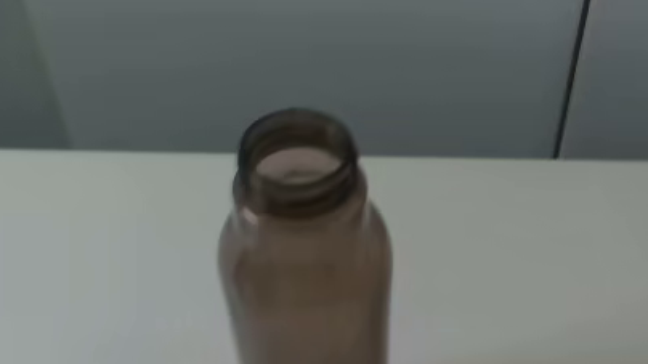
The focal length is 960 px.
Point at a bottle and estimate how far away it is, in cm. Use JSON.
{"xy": [308, 316], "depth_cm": 33.9}
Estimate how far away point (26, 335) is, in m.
0.525
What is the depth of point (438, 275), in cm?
54.9
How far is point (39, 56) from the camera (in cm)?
75.1
